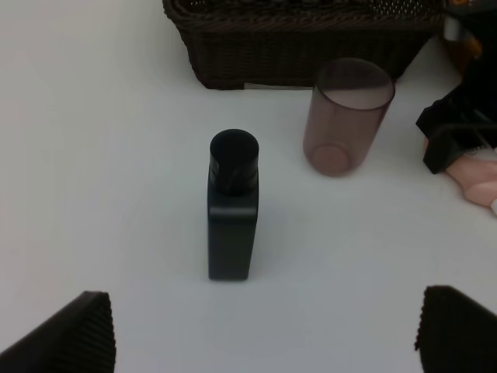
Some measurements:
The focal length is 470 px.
> In this wrist-cam shot, is the dark pump bottle on the left or the right side of the fingers?
A: right
B: left
B
> How far is the mauve cup displaced sideways from the gripper fingers?
A: right: 8.8 cm
B: left: 8.8 cm
A
> How far must the end effector move forward until its tips are level with the dark brown basket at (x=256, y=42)?
A: 21.1 cm
B: 38.5 cm
C: 11.5 cm
B
> Teleop check — nudging the hand 30 cm forward, would it still be short of the dark pump bottle?
A: No
B: Yes
A
> Would the tool's pointing direction hit within 5 cm of the dark brown basket?
A: No
B: Yes
B
> How far past the fingertips, in the pointing direction, is the mauve cup?
A: 16.0 cm
B: 4.2 cm
C: 31.3 cm
D: 8.2 cm
C
